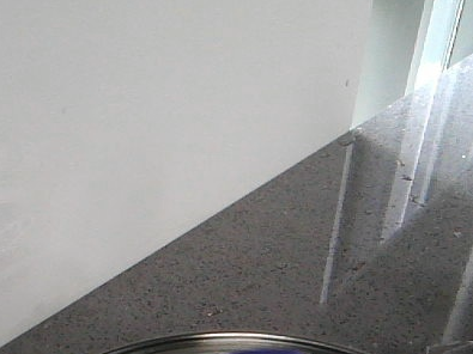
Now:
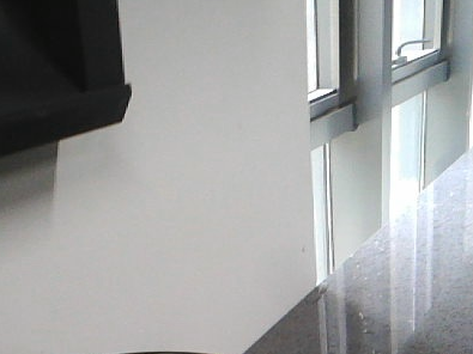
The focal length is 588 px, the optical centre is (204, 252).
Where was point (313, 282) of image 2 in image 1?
[347, 125]
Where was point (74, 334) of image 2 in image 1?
[101, 95]
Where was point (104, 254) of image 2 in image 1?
[146, 3]
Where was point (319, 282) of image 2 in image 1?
[354, 125]
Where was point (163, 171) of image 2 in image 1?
out of view
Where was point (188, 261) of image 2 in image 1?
[234, 50]
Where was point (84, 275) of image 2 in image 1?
[120, 22]
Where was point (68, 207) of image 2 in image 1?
out of view
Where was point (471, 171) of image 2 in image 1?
out of view
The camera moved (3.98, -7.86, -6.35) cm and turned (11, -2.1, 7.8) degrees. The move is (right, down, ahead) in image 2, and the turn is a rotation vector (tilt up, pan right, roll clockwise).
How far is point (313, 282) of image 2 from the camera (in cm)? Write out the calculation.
Match in image 1: (347, 125)
Lens distortion: small
Without the rotation = (347, 125) rotated by (-11, 2.1, -7.8) degrees = (355, 220)
Shift in y = 220 - 282 = -62 px
Pixels from centre = 220 - 252 = -32 px
Depth = (focal length * move down - pixels from centre * move ahead) / shift = (588 * (-7.86) - (-32) * (-6.35)) / (-62) = (-4621.68 - 203.2) / (-62) = -4824.88 / (-62) = 77.8 cm
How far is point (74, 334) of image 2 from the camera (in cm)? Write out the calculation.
Match in image 1: (101, 95)
Lens distortion: small
Without the rotation = (101, 95) rotated by (-11, 2.1, -7.8) degrees = (114, 225)
Shift in y = 225 - 334 = -109 px
Pixels from centre = 225 - 252 = -27 px
Depth = (focal length * move down - pixels from centre * move ahead) / shift = (588 * (-7.86) - (-27) * (-6.35)) / (-109) = (-4621.68 - 171.45) / (-109) = -4793.13 / (-109) = 44.0 cm
